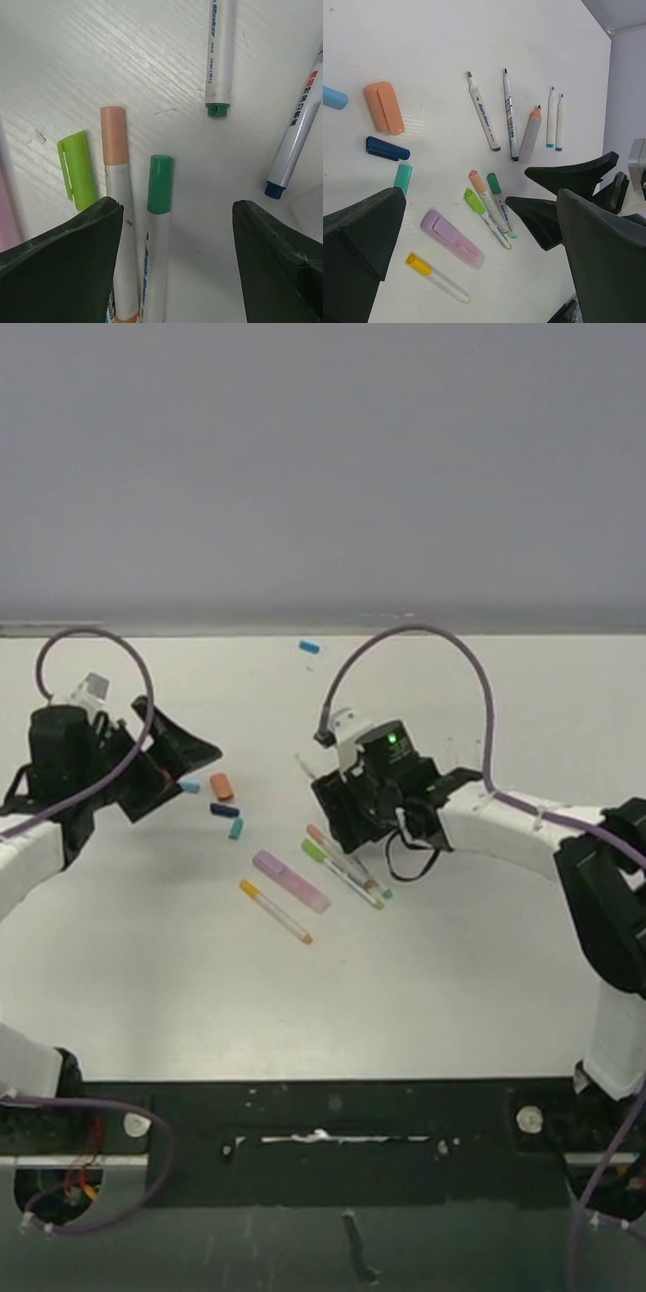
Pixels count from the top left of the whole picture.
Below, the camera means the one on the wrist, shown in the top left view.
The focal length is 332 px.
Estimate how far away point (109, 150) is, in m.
0.17
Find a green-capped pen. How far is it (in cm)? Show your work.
Pixel: (155, 259)
Edge pixels: (144, 261), (167, 262)
Size in pixels = sqrt((167 - 144)**2 + (262 - 261)**2) = 23 px
True size ~ 1.3 cm
Depth = focal length * true size / size in pixels = 332 * 1.3 / 23 = 18.8 cm
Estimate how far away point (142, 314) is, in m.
0.19
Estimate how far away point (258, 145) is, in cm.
17.8
